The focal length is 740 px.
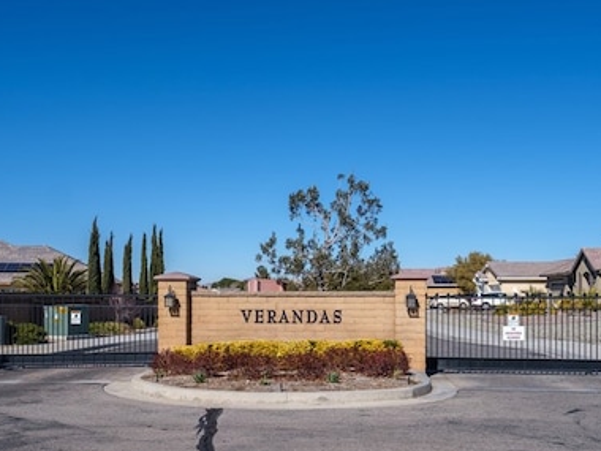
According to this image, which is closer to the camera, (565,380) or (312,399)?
(312,399)

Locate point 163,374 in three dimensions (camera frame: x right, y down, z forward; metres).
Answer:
(-2.74, 2.98, 14.64)

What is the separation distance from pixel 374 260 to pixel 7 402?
29.4m

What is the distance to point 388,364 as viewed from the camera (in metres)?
14.5

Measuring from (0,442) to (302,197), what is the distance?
32184mm

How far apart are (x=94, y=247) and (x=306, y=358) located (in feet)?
98.7

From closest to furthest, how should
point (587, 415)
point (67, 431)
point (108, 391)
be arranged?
point (67, 431), point (587, 415), point (108, 391)

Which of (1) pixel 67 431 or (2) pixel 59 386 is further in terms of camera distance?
(2) pixel 59 386

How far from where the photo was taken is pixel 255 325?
1771 cm

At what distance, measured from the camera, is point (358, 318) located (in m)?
17.5

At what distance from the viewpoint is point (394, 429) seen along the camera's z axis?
10148 millimetres

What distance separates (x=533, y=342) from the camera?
2803 centimetres

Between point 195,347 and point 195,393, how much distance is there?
2966mm

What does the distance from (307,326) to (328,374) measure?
3.51 metres

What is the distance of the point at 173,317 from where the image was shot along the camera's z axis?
57.0 ft

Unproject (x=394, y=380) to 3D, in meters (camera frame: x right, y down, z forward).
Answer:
(1.82, 3.01, 14.28)

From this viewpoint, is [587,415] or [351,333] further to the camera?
[351,333]

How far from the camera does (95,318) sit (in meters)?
36.5

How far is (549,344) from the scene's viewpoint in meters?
28.4

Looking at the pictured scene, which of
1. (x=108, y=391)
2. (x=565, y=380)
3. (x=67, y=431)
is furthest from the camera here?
(x=565, y=380)

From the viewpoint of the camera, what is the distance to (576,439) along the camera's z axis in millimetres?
9740

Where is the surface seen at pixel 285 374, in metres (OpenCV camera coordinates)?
(-0.30, 2.95, 14.54)

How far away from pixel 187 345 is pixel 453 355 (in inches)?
423
